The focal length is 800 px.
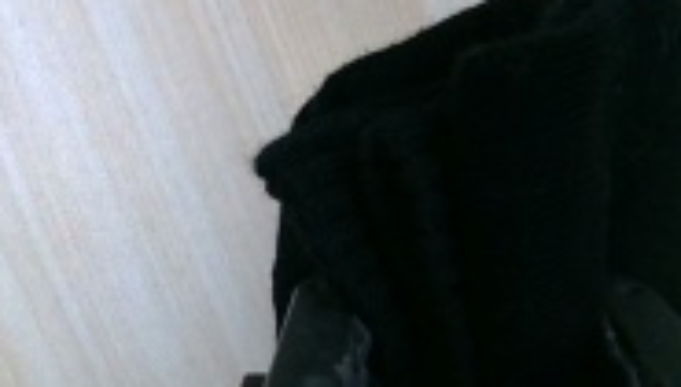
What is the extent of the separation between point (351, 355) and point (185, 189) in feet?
0.447

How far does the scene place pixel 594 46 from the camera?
8.4cm

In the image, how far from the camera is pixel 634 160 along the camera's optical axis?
0.340 feet

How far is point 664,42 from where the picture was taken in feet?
0.334

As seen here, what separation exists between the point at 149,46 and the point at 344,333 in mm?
143

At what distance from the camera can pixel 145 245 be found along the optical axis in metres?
0.210

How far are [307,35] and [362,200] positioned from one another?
0.131 m

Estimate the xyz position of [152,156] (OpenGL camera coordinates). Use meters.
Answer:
(-0.047, 0.009, -0.210)

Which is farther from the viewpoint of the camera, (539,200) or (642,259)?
(642,259)

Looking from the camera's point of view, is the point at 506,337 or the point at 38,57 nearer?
the point at 506,337

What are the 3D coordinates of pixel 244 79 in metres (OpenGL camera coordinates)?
(-0.024, 0.029, -0.211)

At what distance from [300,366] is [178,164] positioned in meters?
0.139

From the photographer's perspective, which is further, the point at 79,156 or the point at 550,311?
the point at 79,156

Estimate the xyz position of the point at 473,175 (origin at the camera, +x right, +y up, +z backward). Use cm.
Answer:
(1.4, 0.2, -8.3)

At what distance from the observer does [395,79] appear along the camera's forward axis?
0.344 ft

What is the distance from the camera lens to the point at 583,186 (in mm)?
85

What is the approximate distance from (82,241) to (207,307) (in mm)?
36

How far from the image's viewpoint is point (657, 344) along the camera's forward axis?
80 mm

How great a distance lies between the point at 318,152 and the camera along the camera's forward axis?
9.1 centimetres

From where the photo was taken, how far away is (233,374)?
21.1 cm

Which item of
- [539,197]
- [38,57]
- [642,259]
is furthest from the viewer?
[38,57]

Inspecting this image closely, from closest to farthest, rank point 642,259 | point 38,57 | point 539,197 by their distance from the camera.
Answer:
1. point 539,197
2. point 642,259
3. point 38,57

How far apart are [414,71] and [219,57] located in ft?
0.379
